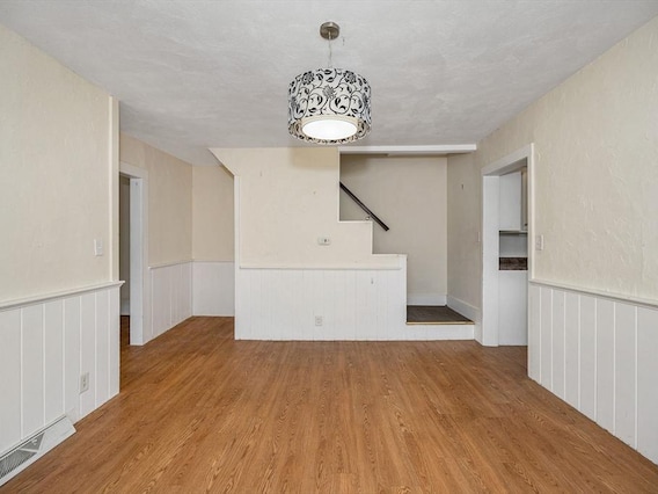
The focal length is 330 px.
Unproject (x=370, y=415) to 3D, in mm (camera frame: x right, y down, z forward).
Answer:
(284, 1168, 2288)

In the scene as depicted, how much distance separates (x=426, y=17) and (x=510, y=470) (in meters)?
2.38

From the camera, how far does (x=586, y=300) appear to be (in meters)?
2.28

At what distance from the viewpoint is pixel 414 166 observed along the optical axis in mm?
5156

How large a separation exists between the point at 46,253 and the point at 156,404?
1.30m

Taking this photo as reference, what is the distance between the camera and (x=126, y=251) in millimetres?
5513

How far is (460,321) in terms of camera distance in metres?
4.11

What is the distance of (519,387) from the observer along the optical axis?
108 inches

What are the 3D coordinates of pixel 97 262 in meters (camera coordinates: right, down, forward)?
(-1.73, 0.12, 2.44)

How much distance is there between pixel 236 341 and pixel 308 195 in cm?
198

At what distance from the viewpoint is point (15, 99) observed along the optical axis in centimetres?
181

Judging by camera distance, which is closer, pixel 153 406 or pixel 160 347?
pixel 153 406

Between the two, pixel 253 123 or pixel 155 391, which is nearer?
pixel 155 391

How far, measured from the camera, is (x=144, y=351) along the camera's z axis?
11.9 ft

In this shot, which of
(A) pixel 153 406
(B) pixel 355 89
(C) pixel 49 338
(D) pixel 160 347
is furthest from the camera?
(D) pixel 160 347

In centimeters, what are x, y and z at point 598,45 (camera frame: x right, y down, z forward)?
(161, -120, 200)

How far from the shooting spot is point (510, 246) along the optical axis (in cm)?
432

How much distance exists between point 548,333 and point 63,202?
371 cm

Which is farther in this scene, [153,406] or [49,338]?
[153,406]

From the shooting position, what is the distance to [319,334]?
405cm

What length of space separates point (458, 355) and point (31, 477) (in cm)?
345

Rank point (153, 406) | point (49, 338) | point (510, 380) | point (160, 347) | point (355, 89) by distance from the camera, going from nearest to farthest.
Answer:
point (355, 89), point (49, 338), point (153, 406), point (510, 380), point (160, 347)

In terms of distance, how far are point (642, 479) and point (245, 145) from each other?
420 centimetres
